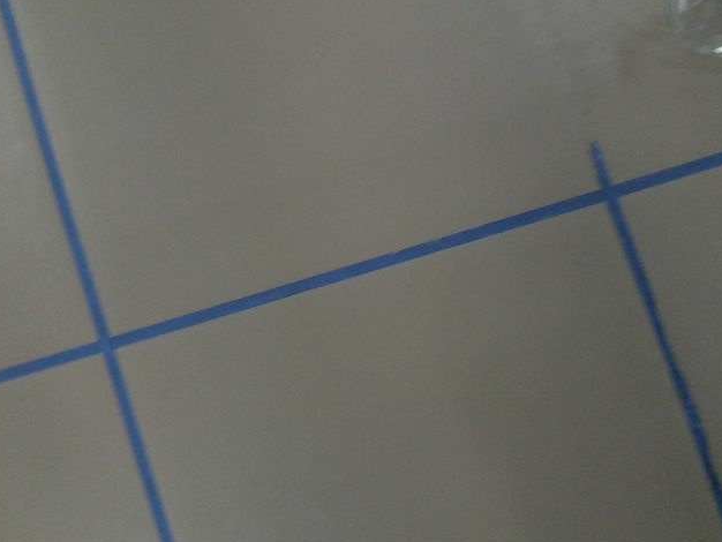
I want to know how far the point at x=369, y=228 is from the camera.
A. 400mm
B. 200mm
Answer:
A.
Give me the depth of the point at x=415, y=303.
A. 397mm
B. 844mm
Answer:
A.
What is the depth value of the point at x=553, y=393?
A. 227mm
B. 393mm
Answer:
B.
